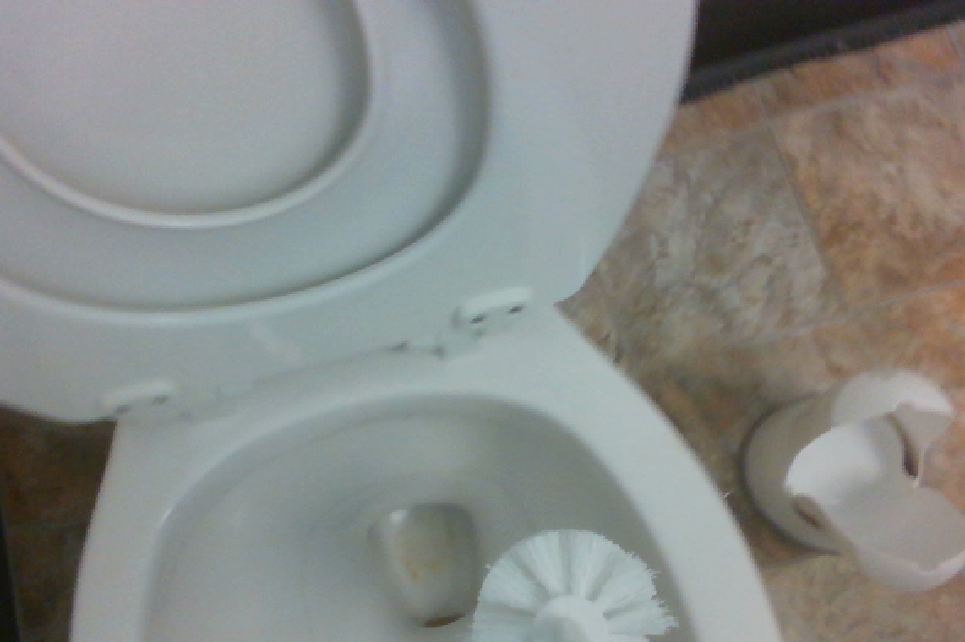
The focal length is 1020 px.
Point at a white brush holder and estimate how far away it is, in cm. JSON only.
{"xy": [835, 460], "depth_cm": 81.3}
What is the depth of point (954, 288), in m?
0.91
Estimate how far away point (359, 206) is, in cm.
41.4
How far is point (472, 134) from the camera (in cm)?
39.2
